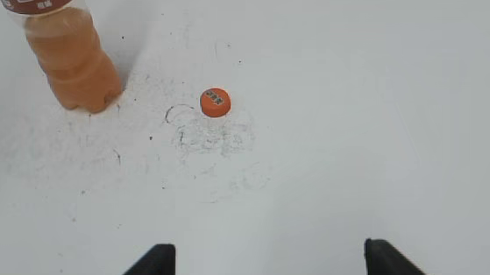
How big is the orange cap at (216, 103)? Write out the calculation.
True size ≈ 2.9 cm
Endpoints: (201, 103), (230, 103)
Size in the image = 230 - 201 = 29 px
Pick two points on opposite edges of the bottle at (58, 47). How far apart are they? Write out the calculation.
True size ≈ 5.5 cm
Endpoints: (37, 59), (94, 27)
Size in the image = √((94 - 37)² + (59 - 27)²) = 65 px
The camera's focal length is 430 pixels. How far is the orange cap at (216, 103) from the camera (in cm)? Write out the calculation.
Depth = focal length · true size / size in the image = 430 · 2.9 / 29 = 43.0 cm
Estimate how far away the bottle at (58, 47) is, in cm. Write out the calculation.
Depth = focal length · true size / size in the image = 430 · 5.5 / 65 = 36.4 cm
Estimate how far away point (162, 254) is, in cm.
10.8
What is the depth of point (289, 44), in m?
0.476
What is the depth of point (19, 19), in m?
0.351
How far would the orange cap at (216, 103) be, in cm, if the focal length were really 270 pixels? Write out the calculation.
Depth = focal length · true size / size in the image = 270 · 2.9 / 29 = 27.0 cm
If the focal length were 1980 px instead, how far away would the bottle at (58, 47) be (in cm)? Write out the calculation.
Depth = focal length · true size / size in the image = 1980 · 5.5 / 65 = 167.5 cm
